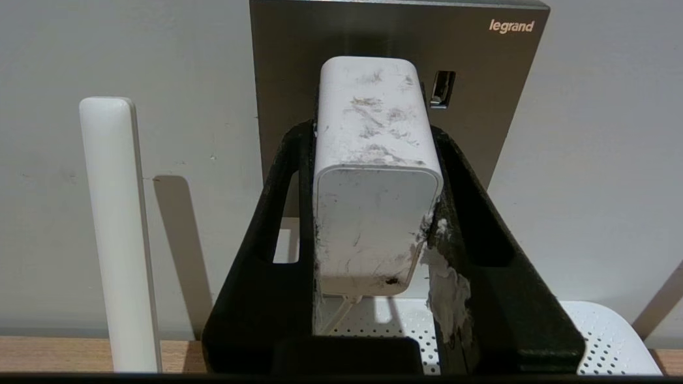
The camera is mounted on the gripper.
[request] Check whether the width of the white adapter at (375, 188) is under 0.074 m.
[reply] yes
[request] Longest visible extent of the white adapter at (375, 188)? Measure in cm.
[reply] 6.9
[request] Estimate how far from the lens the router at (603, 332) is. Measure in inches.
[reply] 8.1
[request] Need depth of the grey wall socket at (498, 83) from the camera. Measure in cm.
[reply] 13.9
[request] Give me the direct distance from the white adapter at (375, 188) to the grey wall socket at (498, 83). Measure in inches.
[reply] 2.6
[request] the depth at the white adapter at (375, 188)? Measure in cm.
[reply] 10.0
